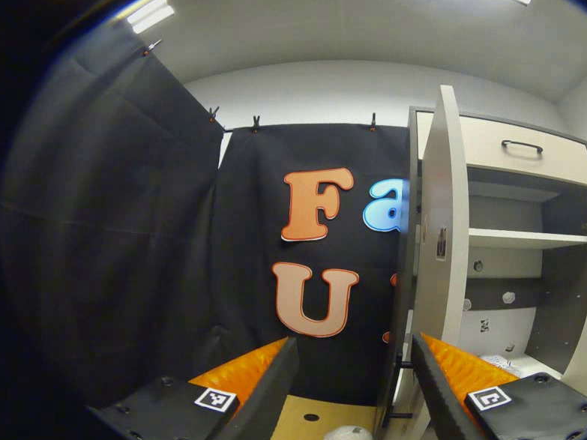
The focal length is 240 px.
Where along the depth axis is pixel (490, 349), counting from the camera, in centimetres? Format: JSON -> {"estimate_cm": 46.5}
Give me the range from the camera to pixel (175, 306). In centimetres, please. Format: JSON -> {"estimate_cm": 69.1}
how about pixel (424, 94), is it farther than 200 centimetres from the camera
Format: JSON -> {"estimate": false}
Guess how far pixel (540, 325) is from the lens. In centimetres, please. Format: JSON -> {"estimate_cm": 37.1}
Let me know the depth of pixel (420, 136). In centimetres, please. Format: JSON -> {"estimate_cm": 45.4}
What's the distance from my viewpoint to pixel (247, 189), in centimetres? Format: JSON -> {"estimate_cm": 98.3}
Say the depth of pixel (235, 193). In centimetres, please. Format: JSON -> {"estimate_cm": 97.3}
